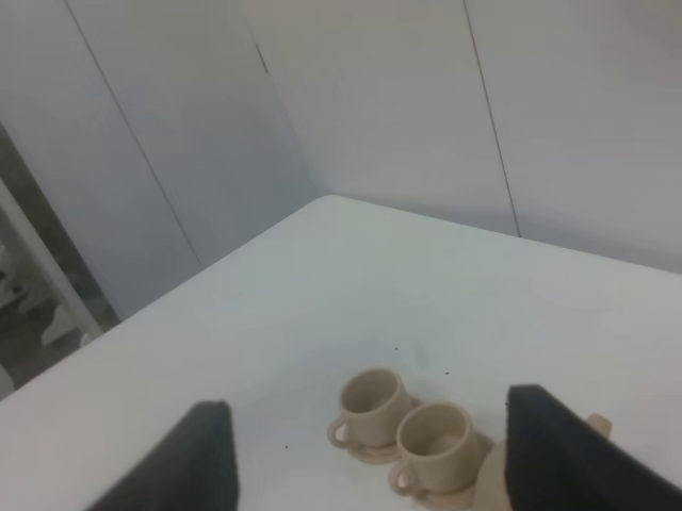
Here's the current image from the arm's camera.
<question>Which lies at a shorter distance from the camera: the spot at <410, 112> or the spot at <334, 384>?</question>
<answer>The spot at <334, 384>.</answer>
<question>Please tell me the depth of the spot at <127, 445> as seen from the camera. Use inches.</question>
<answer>3.9 in.</answer>
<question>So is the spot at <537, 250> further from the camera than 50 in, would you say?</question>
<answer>Nope.</answer>
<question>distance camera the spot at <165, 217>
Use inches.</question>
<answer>63.4 in.</answer>
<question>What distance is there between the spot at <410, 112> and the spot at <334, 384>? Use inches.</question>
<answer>15.3 in.</answer>
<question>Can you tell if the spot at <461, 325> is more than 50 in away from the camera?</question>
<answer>Nope.</answer>
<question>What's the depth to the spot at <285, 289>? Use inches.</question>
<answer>33.3 in.</answer>
